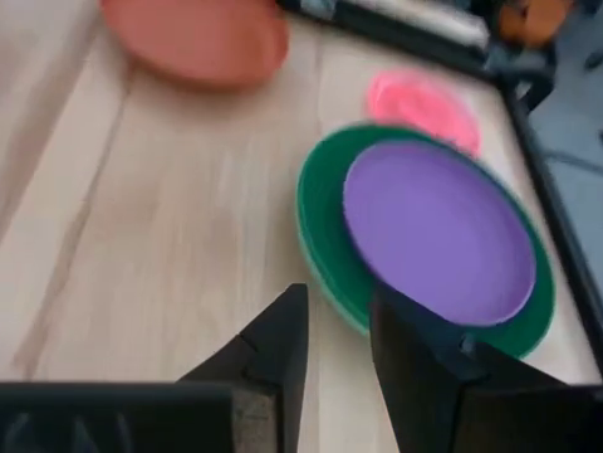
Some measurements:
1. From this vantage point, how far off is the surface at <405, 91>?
Approx. 0.524 metres
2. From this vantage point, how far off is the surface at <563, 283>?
Approx. 0.444 metres
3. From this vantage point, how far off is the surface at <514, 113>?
Approx. 0.579 metres
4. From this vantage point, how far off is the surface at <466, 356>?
Approx. 0.066 metres
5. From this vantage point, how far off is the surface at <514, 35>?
Approx. 2.563 metres
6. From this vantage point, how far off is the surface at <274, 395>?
Approx. 0.054 metres
